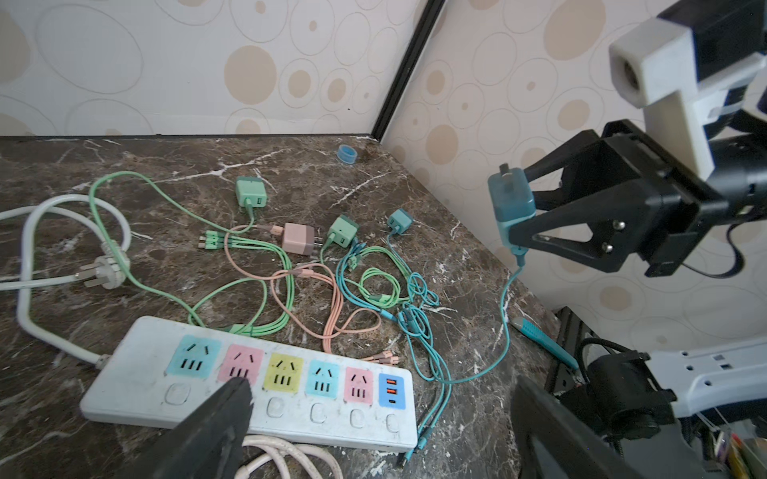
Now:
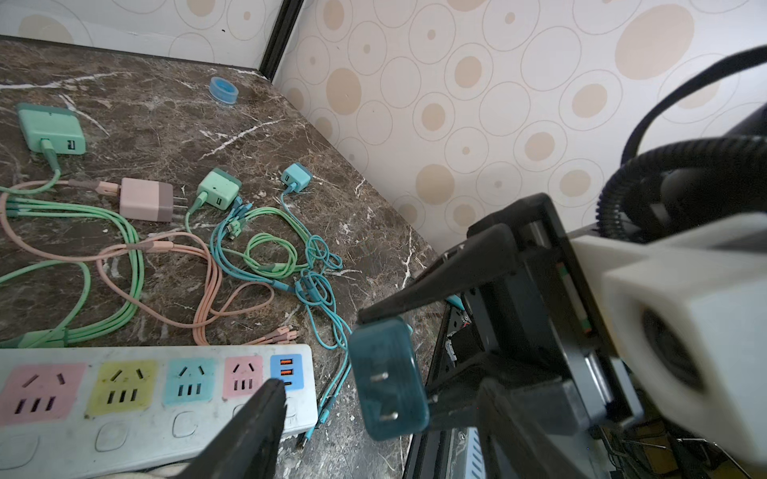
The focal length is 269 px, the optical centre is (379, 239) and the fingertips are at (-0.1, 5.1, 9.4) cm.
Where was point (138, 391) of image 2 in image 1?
[291, 378]
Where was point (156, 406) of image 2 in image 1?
[301, 393]
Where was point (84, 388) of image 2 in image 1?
[262, 368]
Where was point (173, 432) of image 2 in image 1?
[311, 417]
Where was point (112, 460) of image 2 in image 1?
[275, 425]
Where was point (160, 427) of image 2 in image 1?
[303, 410]
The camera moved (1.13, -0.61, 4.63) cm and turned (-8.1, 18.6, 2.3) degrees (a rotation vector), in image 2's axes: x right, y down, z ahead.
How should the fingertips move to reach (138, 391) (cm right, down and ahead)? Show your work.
In image 1: (291, 378)
Lens distortion: small
Corrected for the turn = (291, 378) rotated by (8.1, -18.6, -2.3) degrees = (195, 357)
Shift in x = 195 − 138 = 57 px
Pixels from centre = 195 − 379 = -184 px
Depth = (focal length × move right − pixels from centre × move ahead) ÷ shift = (269 × 1.13 − (-184) × 4.63) ÷ 57 = (303.97 − (-851.92)) ÷ 57 = 1155.89 ÷ 57 = 20.3 cm
Right of the camera ≈ -18.3 cm
Down from the camera ≈ 10.7 cm
From the fingertips = (right, down, depth) − fingertips = (-18.3, 10.7, 20.3) − (-0.1, 5.1, 9.4) = (-18.2, 5.6, 10.9) cm
Is that point where the fingertips would close? no
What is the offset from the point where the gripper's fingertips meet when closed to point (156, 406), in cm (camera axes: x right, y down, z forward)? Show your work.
In image 1: (301, 393)
Lens distortion: small
Corrected for the turn = (301, 393) rotated by (8.1, -18.6, -2.3) degrees = (210, 370)
Shift in x = 210 − 156 = 54 px
Pixels from centre = 210 − 379 = -169 px
Depth = (focal length × move right − pixels from centre × move ahead) ÷ shift = (269 × 1.13 − (-169) × 4.63) ÷ 54 = (303.97 − (-782.47)) ÷ 54 = 1086.44 ÷ 54 = 20.1 cm
Right of the camera ≈ -16.8 cm
Down from the camera ≈ 11.7 cm
From the fingertips = (right, down, depth) − fingertips = (-16.8, 11.7, 20.1) − (-0.1, 5.1, 9.4) = (-16.7, 6.6, 10.7) cm
Is that point where the fingertips would close? no
